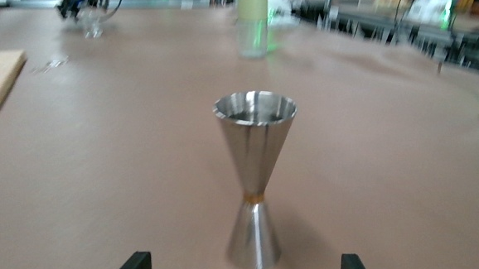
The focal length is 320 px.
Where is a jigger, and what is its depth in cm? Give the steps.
Position in the image: (257, 112)
Edge pixels: (237, 266), (257, 91)
Span in pixels = √((257 - 237)² + (266 - 91)²) = 176 px
Physical span ≈ 12.3 cm
Depth = focal length × physical span / span in pixels = 320 × 12.3 / 176 = 22.4 cm
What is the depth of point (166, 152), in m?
0.359
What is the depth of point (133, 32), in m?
1.025
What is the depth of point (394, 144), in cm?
39.1
